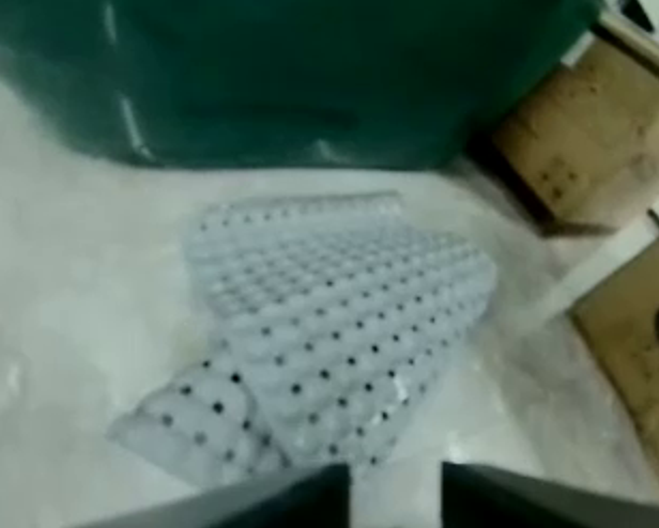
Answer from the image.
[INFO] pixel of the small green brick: not in this picture
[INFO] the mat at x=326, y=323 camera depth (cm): 28.7
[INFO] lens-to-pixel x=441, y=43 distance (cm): 38.4
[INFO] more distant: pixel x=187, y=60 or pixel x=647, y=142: pixel x=647, y=142
